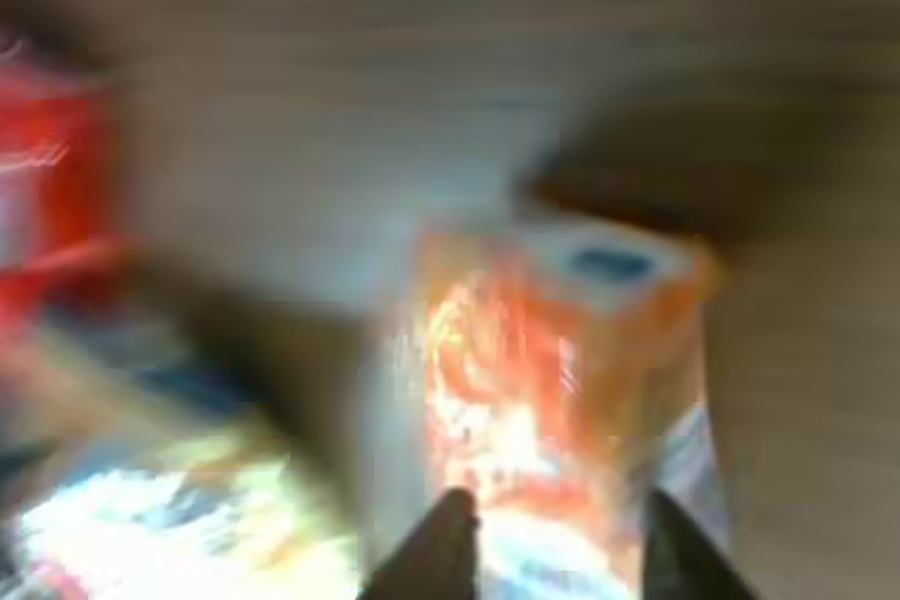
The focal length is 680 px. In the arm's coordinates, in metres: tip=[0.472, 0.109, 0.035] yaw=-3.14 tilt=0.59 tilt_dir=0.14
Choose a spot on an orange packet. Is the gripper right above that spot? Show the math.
Orange packet: at (549, 361)
Where the gripper would land: (575, 496)
Offset right in the image ≈ -0.008 m
Offset up in the image ≈ 0.019 m
Image right, in the arm's axes = (cos(yaw), sin(yaw)) = (cos(-3.14), sin(-3.14)) = (-1.000, -0.002)
Image up, in the arm's axes = (-sin(yaw), cos(yaw)) = (0.002, -1.000)
Move = offset right · image right + offset up · image up = -0.008 · (-1.000, -0.002) + 0.019 · (0.002, -1.000) = (0.008, -0.019) m
New position = tip + move = (0.472, 0.109) + (0.008, -0.019) = (0.480, 0.090) m
Length of the move = √(0.008² + (-0.019)²) = 0.021 m
Lined up (within 0.02 m)? 0.021 ≥ 0.02, so no
